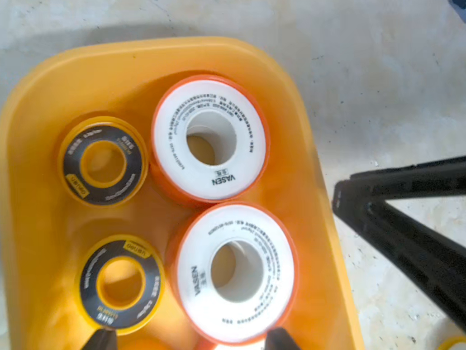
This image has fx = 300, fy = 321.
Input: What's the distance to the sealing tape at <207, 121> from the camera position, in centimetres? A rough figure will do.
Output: roughly 19 cm
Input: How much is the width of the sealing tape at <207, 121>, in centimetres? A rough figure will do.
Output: roughly 7 cm
